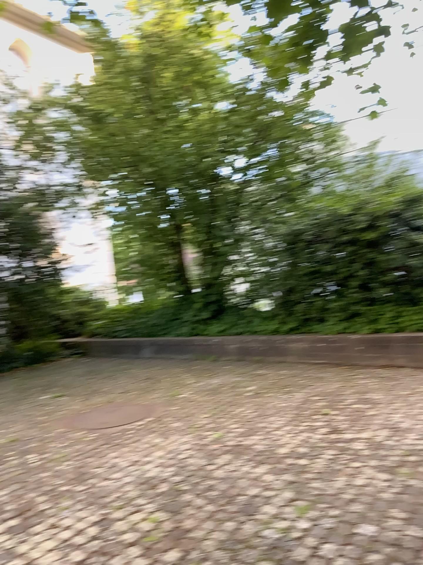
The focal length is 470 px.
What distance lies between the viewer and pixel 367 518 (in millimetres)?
2322

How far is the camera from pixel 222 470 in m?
3.02

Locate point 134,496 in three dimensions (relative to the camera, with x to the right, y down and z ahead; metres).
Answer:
(-0.45, 1.29, 2.77)

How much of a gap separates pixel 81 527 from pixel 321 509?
4.14 ft

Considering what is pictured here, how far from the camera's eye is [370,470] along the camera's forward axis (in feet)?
9.30

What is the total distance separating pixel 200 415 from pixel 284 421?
0.79 metres

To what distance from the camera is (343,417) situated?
3.80 metres

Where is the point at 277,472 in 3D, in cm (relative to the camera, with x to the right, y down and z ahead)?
(42, 121, 291)

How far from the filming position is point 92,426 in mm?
4156

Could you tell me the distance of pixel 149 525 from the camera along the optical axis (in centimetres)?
244

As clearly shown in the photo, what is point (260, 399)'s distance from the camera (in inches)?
178

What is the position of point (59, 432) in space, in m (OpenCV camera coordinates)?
(-1.30, 1.35, 4.06)

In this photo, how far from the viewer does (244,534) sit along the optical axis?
7.51 ft

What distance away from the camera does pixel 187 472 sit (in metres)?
3.04
